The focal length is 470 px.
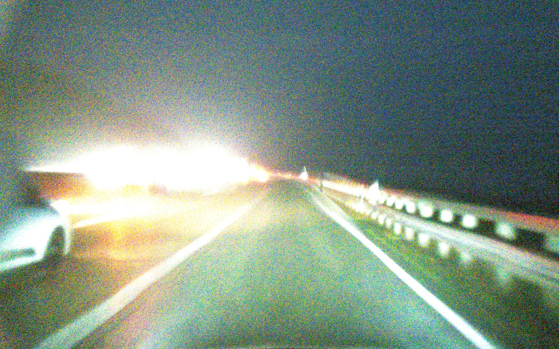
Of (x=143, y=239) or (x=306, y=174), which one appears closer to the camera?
(x=143, y=239)

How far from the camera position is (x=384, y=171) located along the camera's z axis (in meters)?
16.2

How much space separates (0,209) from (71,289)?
49.6 inches

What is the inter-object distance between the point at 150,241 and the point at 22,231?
14.3 ft

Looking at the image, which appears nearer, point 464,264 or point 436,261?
point 464,264

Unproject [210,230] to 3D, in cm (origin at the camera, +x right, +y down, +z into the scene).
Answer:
(-192, 146, 1230)

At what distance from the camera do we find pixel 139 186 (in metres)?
24.4

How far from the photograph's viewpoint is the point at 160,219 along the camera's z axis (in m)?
14.9

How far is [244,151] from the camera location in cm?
7808

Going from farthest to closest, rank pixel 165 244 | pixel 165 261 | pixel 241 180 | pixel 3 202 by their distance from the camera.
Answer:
pixel 241 180
pixel 165 244
pixel 165 261
pixel 3 202

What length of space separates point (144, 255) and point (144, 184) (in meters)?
17.0

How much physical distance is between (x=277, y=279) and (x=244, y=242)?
3.52 metres

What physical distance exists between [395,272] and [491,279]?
167 centimetres

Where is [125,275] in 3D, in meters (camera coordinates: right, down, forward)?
(-2.32, 1.44, 6.86)

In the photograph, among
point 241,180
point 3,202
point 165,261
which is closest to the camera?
point 3,202

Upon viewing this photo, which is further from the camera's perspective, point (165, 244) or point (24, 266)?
point (165, 244)

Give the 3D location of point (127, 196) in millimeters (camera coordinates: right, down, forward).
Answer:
(-8090, 1215, 24307)

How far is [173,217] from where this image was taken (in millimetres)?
15308

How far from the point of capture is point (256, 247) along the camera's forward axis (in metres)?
9.95

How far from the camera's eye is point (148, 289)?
6194 millimetres

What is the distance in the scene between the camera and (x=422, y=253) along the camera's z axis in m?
10.0

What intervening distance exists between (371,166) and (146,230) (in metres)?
8.04

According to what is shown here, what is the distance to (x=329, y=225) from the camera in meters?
14.2
